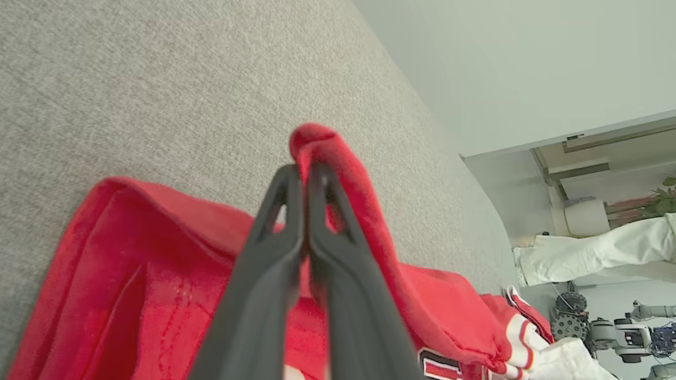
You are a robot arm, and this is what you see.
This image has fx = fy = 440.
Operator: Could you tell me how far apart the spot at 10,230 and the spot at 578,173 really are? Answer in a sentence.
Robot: A string stretched from the spot at 10,230 to the spot at 578,173 would measure 161.2 in.
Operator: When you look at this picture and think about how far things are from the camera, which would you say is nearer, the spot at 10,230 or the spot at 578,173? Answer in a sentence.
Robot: In the comparison between the spot at 10,230 and the spot at 578,173, the closer to the camera is the spot at 10,230.
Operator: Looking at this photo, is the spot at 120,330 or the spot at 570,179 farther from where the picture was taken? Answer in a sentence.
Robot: Comparing the spot at 120,330 with the spot at 570,179, the object at greater depth is the spot at 570,179.
